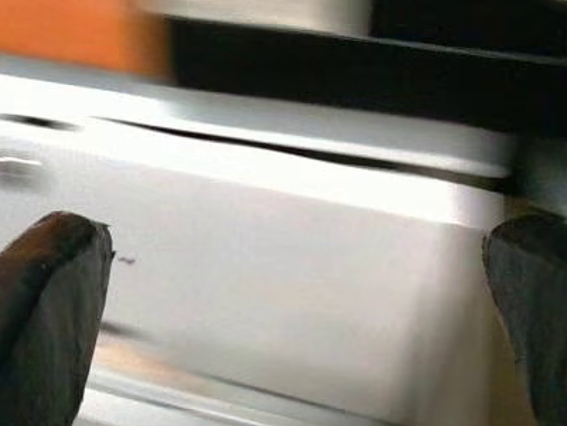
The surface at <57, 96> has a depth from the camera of 26.1 cm.
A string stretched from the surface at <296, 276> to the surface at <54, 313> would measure 20.2 cm.
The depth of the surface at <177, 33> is 22.5 cm.
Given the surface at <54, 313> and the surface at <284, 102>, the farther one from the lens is the surface at <284, 102>.
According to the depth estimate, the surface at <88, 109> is 25.7 cm from the camera.
